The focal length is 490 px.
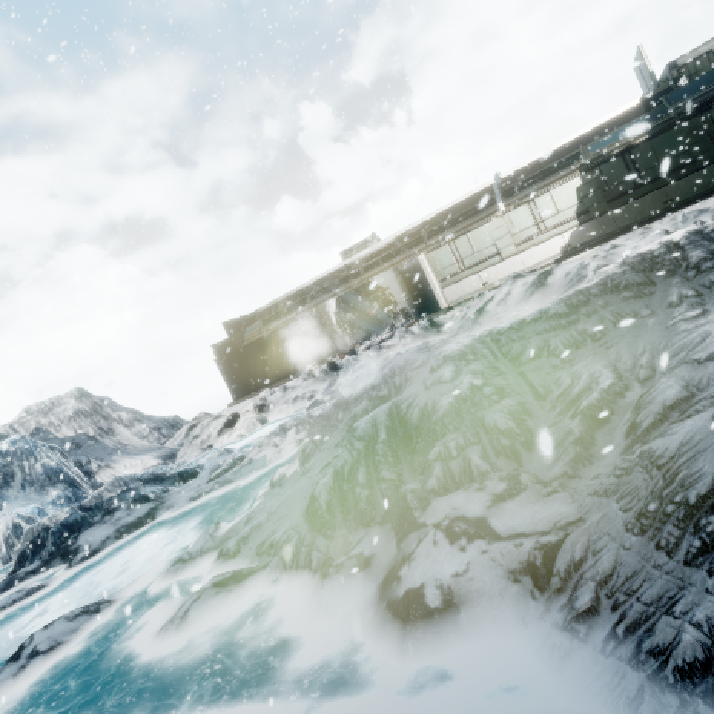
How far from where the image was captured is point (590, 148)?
1948 centimetres

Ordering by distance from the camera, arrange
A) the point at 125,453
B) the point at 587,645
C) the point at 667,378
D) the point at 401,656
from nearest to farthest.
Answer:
the point at 587,645, the point at 401,656, the point at 667,378, the point at 125,453

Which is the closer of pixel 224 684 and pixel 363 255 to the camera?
pixel 224 684

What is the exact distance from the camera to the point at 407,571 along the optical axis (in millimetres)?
4186

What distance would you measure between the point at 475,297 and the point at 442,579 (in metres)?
19.1

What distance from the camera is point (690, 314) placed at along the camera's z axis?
4.92m

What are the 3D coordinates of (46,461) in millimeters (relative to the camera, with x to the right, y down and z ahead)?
(-13685, 4620, 21502)

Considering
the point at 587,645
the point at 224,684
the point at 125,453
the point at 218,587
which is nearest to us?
the point at 587,645

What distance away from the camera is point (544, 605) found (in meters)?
3.33

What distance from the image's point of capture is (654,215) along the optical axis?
60.2 ft

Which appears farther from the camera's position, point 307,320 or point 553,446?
point 307,320

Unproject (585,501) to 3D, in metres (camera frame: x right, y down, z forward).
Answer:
(1.75, 1.11, 3.78)

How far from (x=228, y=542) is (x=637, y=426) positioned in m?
5.92

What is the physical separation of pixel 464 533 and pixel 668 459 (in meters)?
1.62

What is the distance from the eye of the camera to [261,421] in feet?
67.9

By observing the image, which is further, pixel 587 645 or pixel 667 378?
pixel 667 378

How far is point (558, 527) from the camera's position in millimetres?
3726

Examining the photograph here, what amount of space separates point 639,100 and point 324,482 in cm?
2198

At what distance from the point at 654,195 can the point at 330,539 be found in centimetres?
1875

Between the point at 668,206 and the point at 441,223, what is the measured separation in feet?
29.1

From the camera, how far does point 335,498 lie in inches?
228

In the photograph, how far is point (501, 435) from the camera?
5.02m

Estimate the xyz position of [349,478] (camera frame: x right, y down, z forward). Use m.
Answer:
(-0.09, 1.43, 5.79)
